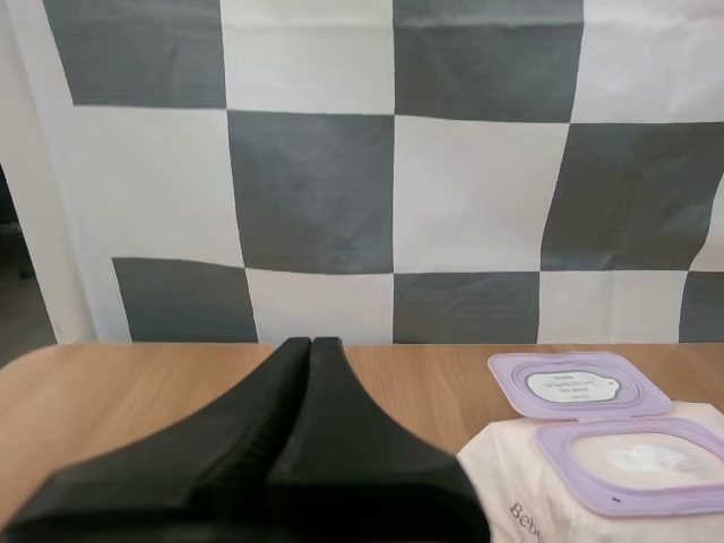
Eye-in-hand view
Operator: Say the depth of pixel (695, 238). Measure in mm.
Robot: 437 mm from the camera.
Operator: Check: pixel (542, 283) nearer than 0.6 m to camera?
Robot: Yes
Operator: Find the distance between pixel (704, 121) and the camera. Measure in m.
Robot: It's about 0.382 m away.
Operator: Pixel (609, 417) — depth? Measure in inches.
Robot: The camera is 10.6 in from pixel (609, 417).
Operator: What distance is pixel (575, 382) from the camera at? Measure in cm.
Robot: The depth is 30.4 cm.
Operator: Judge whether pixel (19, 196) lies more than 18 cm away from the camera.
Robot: Yes
